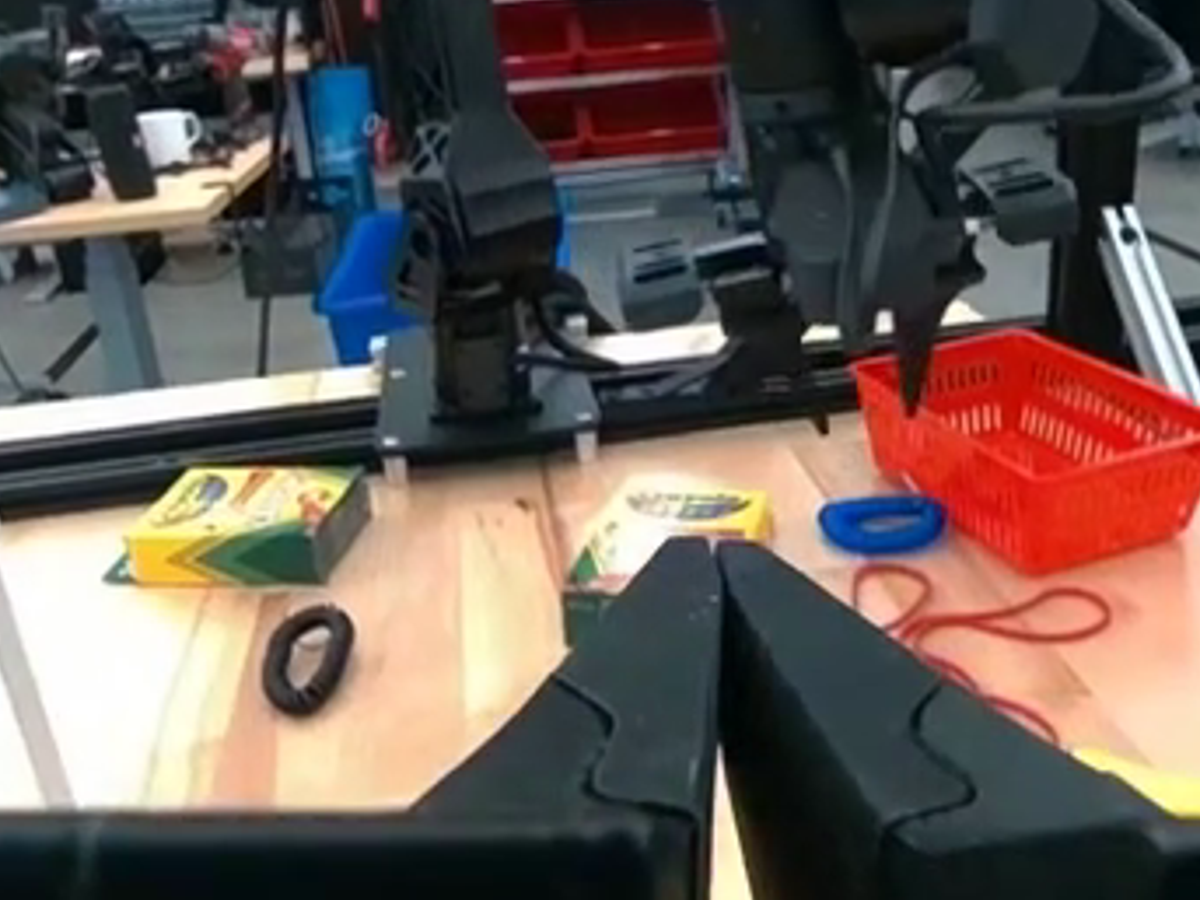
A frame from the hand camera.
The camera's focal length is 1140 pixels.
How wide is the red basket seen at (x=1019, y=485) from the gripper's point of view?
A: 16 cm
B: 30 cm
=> A
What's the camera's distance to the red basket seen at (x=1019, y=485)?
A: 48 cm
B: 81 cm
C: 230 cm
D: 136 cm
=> A
